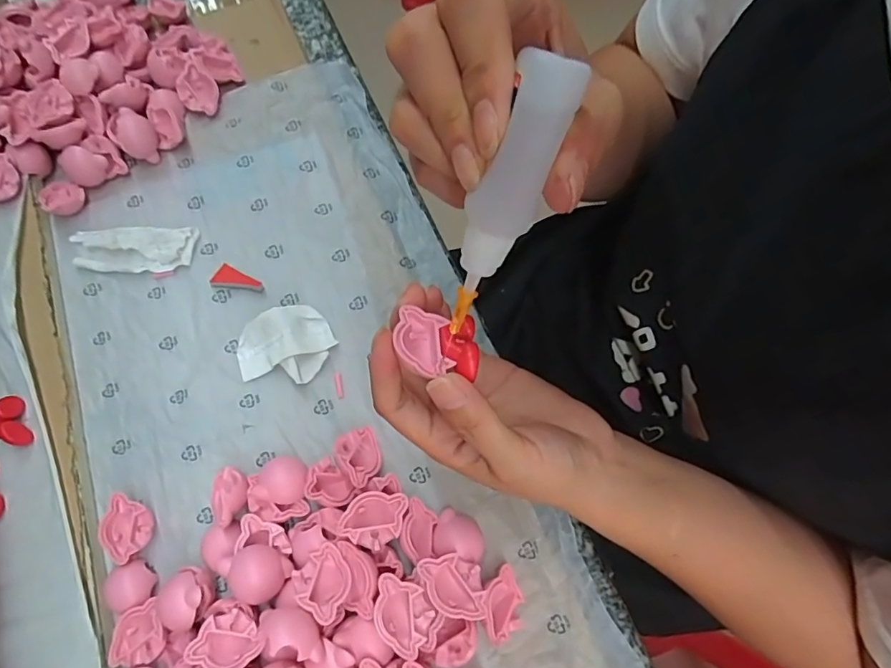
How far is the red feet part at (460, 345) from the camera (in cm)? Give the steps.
Opposite edges: (452, 321), (464, 378)
True size ≈ 2.3 cm
Size in pixels = sqrt((464 - 452)^2 + (378 - 321)^2) = 58 px
Focal length ≈ 520 px
Distance = focal length * true size / size in pixels = 520 * 2.3 / 58 = 20.6 cm
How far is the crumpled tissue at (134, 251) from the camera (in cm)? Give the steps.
Opposite edges: (69, 241), (196, 244)
True size ≈ 8.5 cm
Size in pixels = sqrt((196 - 69)^2 + (244 - 241)^2) = 127 px
Distance = focal length * true size / size in pixels = 520 * 8.5 / 127 = 34.8 cm
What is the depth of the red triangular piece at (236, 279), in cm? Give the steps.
Opposite edges: (209, 279), (264, 285)
True size ≈ 3.6 cm
Size in pixels = sqrt((264 - 209)^2 + (285 - 279)^2) = 55 px
Distance = focal length * true size / size in pixels = 520 * 3.6 / 55 = 34.0 cm
